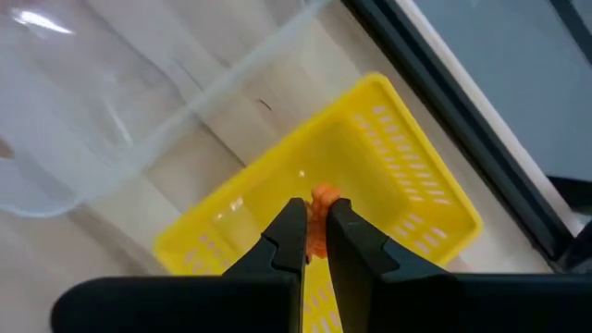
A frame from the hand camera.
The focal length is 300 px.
> the surface at [267, 193] further than 10 centimetres from cam
yes
> What's the straight distance from the surface at [423, 121] over to the surface at [476, 282]? Tell me briefly.
About 20.8 centimetres.
> Checking: how far is the surface at [179, 41] from my camera right now? Tell me briefly.
It's roughly 20.0 centimetres from the lens.
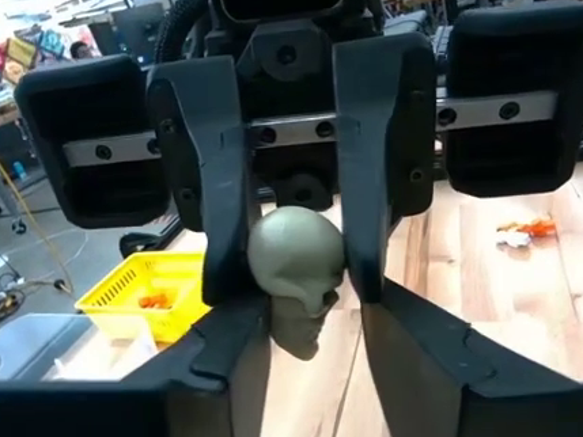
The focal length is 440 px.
> the surface at [8, 358] further than 100 centimetres from cam
no
> What's the straight distance from the surface at [427, 344] over to the surface at [6, 253]? Tell me briefly.
About 440.4 centimetres.
> Checking: how far is the surface at [14, 407] from my camera right now? Tell me briefly.
It's roughly 3.4 centimetres from the lens.
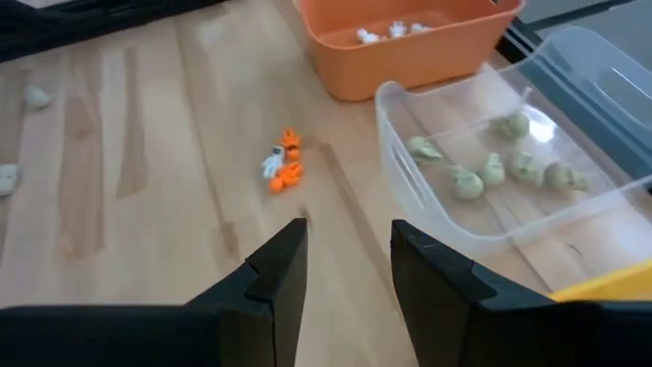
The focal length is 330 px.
> the surface at [450, 351] further than 4 centimetres from cam
yes
> What's the straight distance from the surface at [541, 267] over to the surface at [555, 84]? Tell me briefly.
About 18.4 centimetres.
> Checking: how far is the surface at [89, 217] from my camera right now? Tell me briefly.
It's roughly 30.1 centimetres from the lens.
